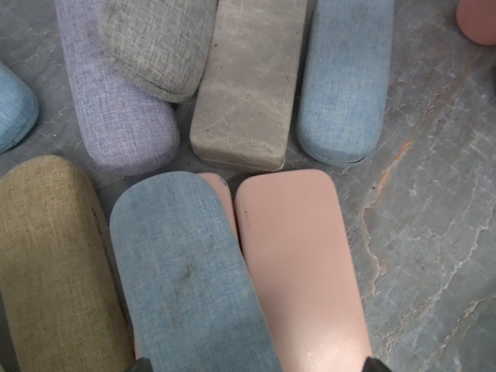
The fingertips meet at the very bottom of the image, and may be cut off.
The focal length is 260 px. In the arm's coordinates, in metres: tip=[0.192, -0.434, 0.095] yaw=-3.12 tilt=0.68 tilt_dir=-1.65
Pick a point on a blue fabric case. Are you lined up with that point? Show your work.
Blue fabric case: at (350, 37)
Going straight down, the gripper lands at: (254, 348)
Offset right in the image ≈ 0.071 m
Offset up in the image ≈ 0.191 m
Image right, in the arm's axes = (cos(yaw), sin(yaw)) = (cos(-3.12), sin(-3.12)) = (-1.000, -0.022)
Image up, in the arm's axes = (-sin(yaw), cos(yaw)) = (0.022, -1.000)
Move = offset right * image right + offset up * image up = 0.071 * (-1.000, -0.022) + 0.191 * (0.022, -1.000) = (-0.067, -0.193) m
Target = tip + move = (0.192, -0.434) + (-0.067, -0.193) = (0.125, -0.627) m
Distance to move = sqrt((-0.067)^2 + (-0.193)^2) = 0.204 m
Lined up (within 0.02 m)? 0.204 >= 0.02, so no
